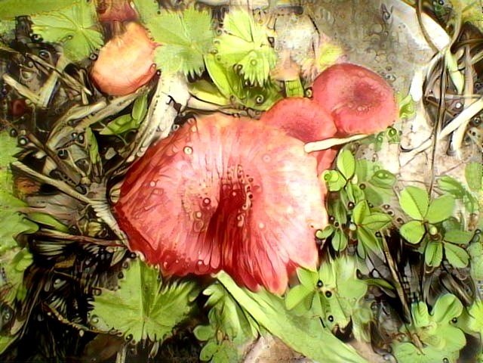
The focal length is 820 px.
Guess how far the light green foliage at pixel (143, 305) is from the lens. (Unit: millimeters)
238
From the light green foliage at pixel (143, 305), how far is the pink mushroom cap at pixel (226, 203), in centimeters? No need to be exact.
4
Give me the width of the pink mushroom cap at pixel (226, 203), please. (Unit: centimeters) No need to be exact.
6
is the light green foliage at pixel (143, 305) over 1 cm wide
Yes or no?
yes
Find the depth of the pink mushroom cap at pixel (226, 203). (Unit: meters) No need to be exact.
0.24
